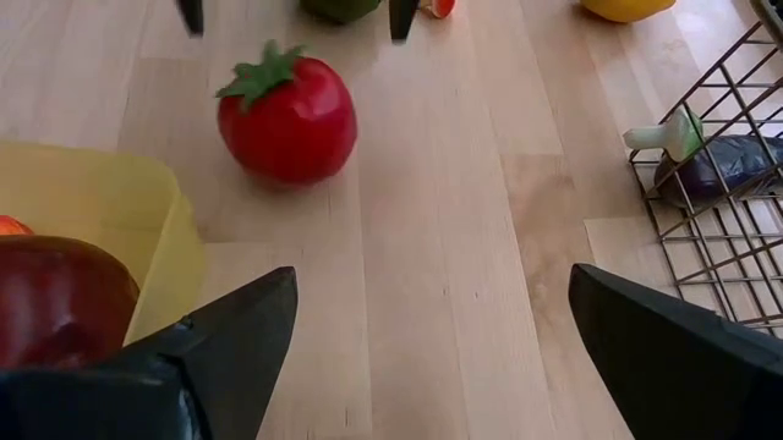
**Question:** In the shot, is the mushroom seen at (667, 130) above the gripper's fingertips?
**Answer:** yes

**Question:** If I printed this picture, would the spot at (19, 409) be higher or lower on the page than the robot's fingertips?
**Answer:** lower

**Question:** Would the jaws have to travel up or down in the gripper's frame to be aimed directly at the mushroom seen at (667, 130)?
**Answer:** up

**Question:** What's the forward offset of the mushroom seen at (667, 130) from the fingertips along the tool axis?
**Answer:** 5.2 inches

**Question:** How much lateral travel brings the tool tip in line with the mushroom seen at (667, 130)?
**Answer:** right 5.7 inches

